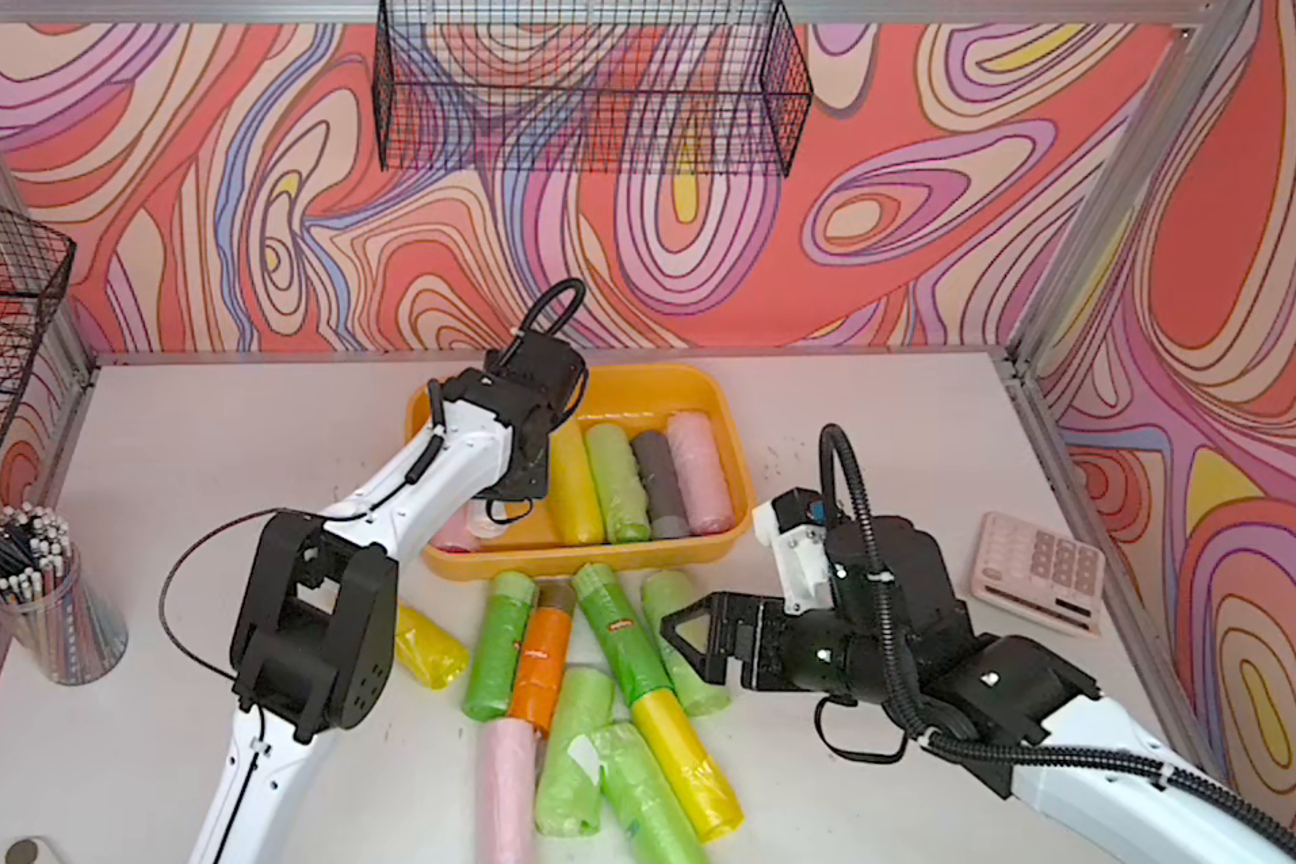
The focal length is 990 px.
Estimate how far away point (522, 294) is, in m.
1.200
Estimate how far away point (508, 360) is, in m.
0.872
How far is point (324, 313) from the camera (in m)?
1.214
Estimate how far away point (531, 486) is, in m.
0.953
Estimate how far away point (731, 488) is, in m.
1.054
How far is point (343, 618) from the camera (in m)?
0.615
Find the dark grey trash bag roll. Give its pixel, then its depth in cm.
(664, 503), 104.1 cm
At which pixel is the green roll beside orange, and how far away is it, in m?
(503, 634), 0.949 m
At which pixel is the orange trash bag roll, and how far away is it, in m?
(534, 698), 0.918 m
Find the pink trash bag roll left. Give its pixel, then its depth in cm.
(508, 750), 86.8 cm
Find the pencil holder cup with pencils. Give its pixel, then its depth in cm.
(20, 558), 87.2 cm
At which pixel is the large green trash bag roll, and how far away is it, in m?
(671, 856), 0.814 m
